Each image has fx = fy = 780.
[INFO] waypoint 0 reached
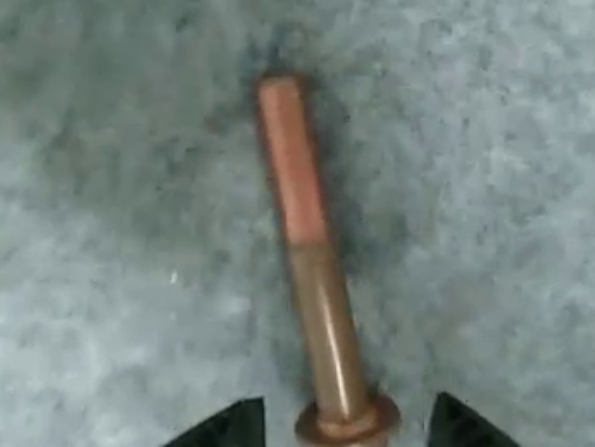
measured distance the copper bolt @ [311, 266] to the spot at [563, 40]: 57mm
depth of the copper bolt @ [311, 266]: 138mm
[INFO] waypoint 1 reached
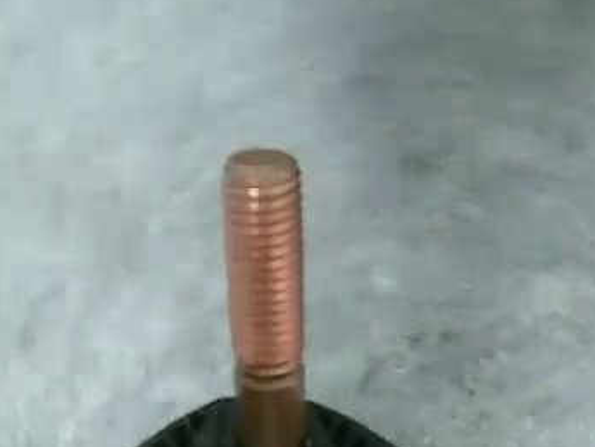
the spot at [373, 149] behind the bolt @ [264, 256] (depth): 79mm
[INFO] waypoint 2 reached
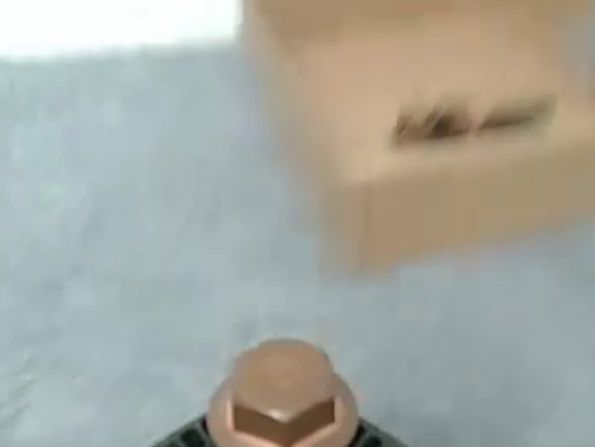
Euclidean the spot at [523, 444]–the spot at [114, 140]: 273mm
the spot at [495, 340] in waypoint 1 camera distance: 196mm
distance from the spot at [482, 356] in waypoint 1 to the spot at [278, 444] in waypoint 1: 96mm
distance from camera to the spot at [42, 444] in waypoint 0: 161mm
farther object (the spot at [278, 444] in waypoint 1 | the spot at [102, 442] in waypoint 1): The spot at [102, 442] in waypoint 1
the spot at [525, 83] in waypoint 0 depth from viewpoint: 137mm
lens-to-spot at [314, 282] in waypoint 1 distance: 191mm
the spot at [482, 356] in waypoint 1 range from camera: 197mm
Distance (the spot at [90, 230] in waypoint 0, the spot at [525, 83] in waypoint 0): 82mm
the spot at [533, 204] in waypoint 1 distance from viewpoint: 187mm
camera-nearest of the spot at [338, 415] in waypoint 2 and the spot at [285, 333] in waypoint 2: The spot at [338, 415] in waypoint 2
